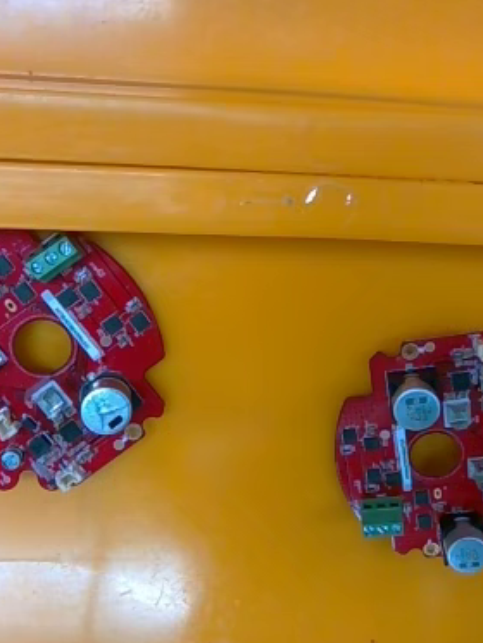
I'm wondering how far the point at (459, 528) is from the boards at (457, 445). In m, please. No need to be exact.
0.03

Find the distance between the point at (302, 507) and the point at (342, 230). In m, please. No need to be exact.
0.13

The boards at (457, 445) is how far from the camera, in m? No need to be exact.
0.24

